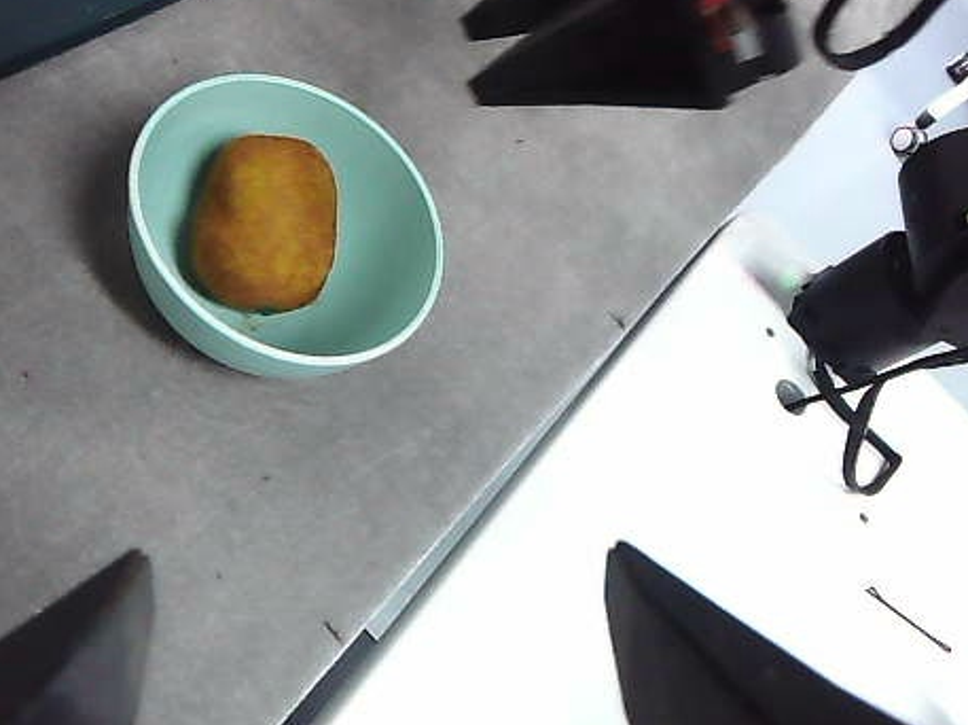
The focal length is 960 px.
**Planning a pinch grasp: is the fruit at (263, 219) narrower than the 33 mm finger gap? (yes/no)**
No.

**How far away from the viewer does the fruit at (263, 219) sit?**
352 mm.

